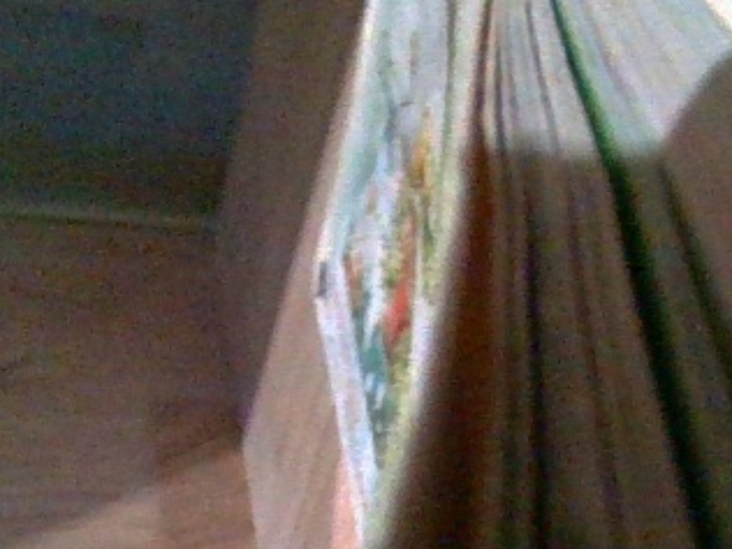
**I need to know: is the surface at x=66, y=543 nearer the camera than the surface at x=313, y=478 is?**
No.

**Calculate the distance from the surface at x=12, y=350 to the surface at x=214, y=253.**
That's roughly 11 cm.

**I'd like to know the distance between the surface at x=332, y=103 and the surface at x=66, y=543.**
My estimate is 18 cm.

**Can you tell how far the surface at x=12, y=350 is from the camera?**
I'd say 40 cm.

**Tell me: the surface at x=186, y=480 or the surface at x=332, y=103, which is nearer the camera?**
Going with the surface at x=332, y=103.

